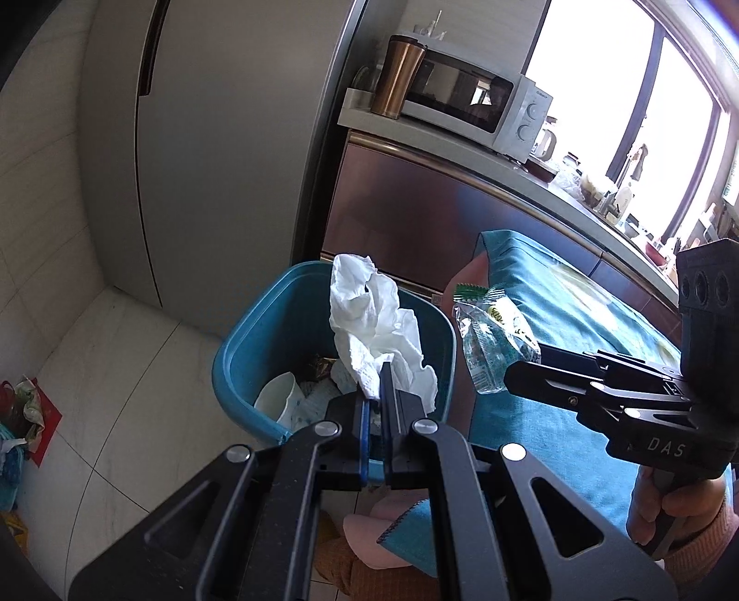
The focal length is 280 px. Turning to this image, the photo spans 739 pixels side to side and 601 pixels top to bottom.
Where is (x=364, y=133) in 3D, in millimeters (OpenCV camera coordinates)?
(-18, -349, 529)

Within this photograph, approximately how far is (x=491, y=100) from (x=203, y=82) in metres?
0.69

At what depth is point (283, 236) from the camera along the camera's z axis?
1.984 ft

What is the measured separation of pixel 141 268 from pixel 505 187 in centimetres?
112.4

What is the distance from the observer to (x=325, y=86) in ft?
1.30

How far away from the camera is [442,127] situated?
650mm

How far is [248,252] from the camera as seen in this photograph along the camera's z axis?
645 millimetres

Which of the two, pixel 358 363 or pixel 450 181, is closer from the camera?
pixel 358 363

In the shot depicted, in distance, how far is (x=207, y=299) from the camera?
77.7 cm

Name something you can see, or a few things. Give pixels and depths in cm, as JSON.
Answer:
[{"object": "blue bin", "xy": [258, 338], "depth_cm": 25.9}, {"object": "crumpled tissue", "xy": [376, 333], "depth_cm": 13.0}]

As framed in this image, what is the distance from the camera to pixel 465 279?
19.69 inches

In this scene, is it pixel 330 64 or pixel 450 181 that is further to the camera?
pixel 450 181

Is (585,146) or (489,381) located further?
(585,146)

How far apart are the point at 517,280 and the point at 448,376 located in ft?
0.49

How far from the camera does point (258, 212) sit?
0.57 m

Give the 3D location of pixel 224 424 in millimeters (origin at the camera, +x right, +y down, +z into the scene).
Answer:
(-452, 381, 726)

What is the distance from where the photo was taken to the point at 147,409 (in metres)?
0.65

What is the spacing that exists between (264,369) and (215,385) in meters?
0.12
